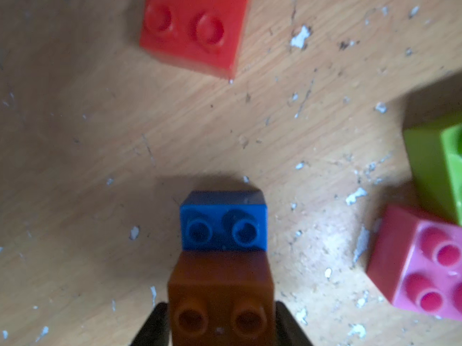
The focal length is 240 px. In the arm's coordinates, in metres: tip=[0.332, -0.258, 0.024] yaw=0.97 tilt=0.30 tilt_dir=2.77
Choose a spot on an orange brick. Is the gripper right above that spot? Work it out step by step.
Orange brick: pixel (220, 335)
Going straight down, the gripper lands at: (214, 312)
Offset right in the image ≈ 0.004 m
Offset up in the image ≈ 0.007 m (as if seen from straight overhead; perspective puts the point's pixel below the landing spot)
Image right, in the arm's axes = (cos(yaw), sin(yaw)) = (cos(0.97), sin(0.97)) = (0.565, 0.825)
Image up, in the arm's axes = (-sin(yaw), cos(yaw)) = (-0.825, 0.565)
Move = offset right × image right + offset up × image up = 0.004 × (0.565, 0.825) + 0.007 × (-0.825, 0.565) = (-0.004, 0.007) m
Goal = tip + move = (0.332, -0.258) + (-0.004, 0.007) = (0.328, -0.251) m
Length of the move = √((-0.004)² + 0.007²) = 0.008 m
Lined up (within 0.02 m)? 0.008 < 0.02, so yes
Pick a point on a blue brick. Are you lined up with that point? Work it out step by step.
Blue brick: pixel (223, 226)
Going straight down, the gripper lands at: (214, 312)
Offset right in the image ≈ 0.004 m
Offset up in the image ≈ 0.035 m
Image right, in the arm's axes = (cos(yaw), sin(yaw)) = (cos(0.97), sin(0.97)) = (0.565, 0.825)
Image up, in the arm's axes = (-sin(yaw), cos(yaw)) = (-0.825, 0.565)
Move = offset right × image right + offset up × image up = 0.004 × (0.565, 0.825) + 0.035 × (-0.825, 0.565) = (-0.027, 0.023) m
Goal = tip + move = (0.332, -0.258) + (-0.027, 0.023) = (0.305, -0.235) m
Length of the move = √((-0.027)² + 0.023²) = 0.035 m
Lined up (within 0.02 m)? 0.035 ≥ 0.02, so no
